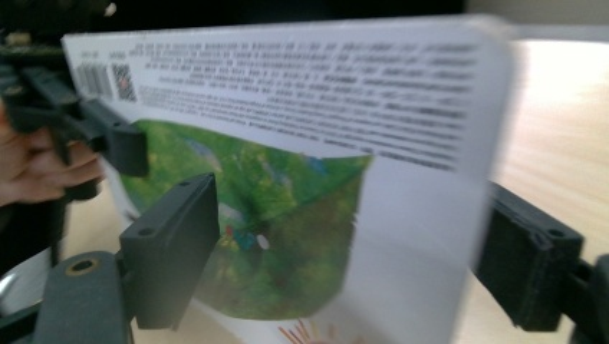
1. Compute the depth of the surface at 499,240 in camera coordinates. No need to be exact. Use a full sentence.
The camera sees the surface at 499,240 at a depth of 8 centimeters.
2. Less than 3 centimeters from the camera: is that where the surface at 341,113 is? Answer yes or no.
no
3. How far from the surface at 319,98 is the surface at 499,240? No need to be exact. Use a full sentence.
The real-world distance between the surface at 499,240 and the surface at 319,98 is approximately 6 centimeters.
